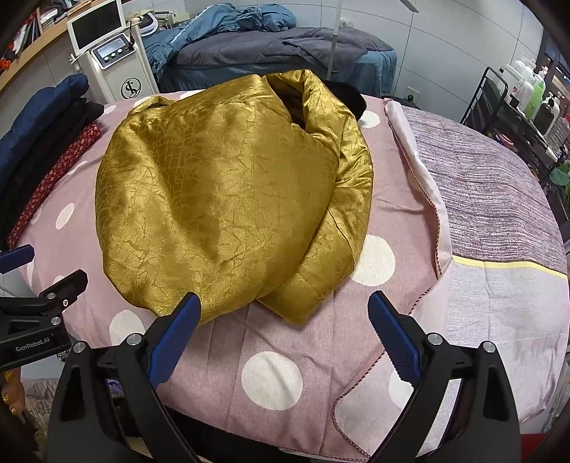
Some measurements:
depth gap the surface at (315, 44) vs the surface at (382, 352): 412mm
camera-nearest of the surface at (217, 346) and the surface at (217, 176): the surface at (217, 176)
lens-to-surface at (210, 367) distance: 211mm
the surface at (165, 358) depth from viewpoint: 68mm
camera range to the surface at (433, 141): 362mm
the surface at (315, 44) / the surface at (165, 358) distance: 953mm
